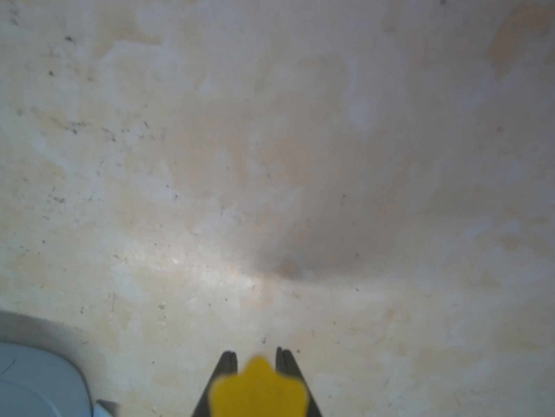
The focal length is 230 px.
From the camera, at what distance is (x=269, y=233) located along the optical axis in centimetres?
11.1

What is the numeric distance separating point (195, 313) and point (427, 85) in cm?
14.4

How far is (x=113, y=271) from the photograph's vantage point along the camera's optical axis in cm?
11.8

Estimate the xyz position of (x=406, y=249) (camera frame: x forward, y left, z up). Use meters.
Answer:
(0.114, -0.059, -0.018)

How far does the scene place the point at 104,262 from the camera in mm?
116

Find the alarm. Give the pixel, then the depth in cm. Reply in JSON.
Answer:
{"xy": [0, 378], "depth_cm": 11.1}

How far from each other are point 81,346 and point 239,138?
0.16 m

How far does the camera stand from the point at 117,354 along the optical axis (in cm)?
13.6

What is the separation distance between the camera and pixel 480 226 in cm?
11.1

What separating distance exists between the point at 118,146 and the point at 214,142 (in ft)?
0.14

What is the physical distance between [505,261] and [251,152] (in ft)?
0.41

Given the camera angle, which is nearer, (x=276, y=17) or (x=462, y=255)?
(x=276, y=17)

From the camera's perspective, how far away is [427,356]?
0.13 meters

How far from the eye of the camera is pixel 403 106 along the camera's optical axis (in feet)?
0.31

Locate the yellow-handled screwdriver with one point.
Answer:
(258, 390)

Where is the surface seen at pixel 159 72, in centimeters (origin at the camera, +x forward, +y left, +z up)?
(9.0, 4.7, 5.0)

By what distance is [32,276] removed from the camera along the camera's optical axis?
119 millimetres

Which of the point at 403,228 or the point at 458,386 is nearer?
the point at 403,228

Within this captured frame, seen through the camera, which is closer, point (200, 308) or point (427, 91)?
point (427, 91)
